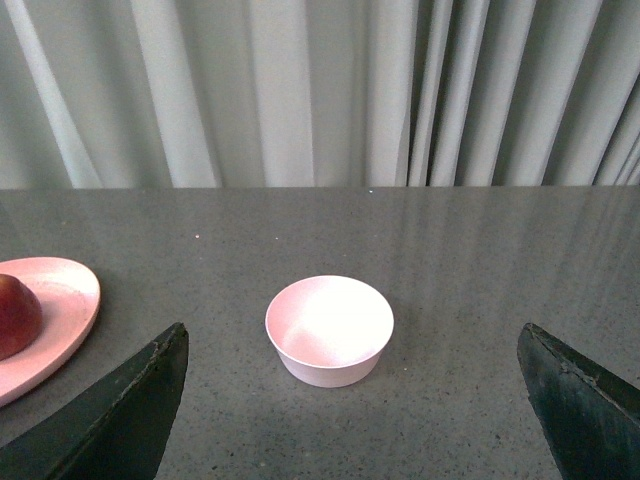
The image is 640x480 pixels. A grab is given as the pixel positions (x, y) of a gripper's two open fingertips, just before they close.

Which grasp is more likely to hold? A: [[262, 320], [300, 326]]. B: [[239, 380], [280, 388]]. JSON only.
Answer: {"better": "A", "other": "misses"}

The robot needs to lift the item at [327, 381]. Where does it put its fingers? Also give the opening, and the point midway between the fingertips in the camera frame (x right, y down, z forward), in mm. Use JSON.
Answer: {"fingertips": [[365, 337], [401, 337]], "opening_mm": 36, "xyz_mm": [63, 93, 400]}

